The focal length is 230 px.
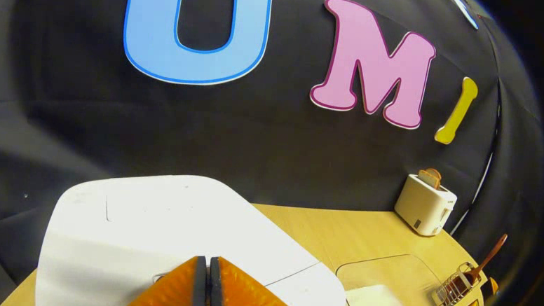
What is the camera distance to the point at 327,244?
1.801ft

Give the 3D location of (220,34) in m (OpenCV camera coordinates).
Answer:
(-0.079, -0.254, 0.360)

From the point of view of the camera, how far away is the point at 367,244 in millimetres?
574

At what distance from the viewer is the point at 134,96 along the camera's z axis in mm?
375

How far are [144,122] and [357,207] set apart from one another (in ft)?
2.19

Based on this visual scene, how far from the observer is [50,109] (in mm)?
325

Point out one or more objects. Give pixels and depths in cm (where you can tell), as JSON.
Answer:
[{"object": "white toaster", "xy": [424, 203]}, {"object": "chopstick holder", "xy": [455, 288]}, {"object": "clear container", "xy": [385, 288]}, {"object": "white rice cooker", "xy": [153, 239]}, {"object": "wooden table", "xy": [322, 235], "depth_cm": 57.5}, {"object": "wooden spoon", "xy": [491, 257]}]

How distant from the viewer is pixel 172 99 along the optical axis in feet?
1.31

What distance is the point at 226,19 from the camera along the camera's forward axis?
35.0 cm

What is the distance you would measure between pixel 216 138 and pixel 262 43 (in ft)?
0.81

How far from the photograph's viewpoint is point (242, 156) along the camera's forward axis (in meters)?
0.50

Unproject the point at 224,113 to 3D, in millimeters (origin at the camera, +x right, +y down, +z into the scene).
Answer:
(-92, -92, 438)

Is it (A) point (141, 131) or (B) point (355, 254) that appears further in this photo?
(B) point (355, 254)

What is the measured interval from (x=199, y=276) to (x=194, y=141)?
0.39m

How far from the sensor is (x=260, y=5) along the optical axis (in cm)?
34.7

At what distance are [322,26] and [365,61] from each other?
12.6 centimetres

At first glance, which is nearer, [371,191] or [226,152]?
[226,152]

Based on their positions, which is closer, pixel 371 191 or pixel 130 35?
pixel 130 35
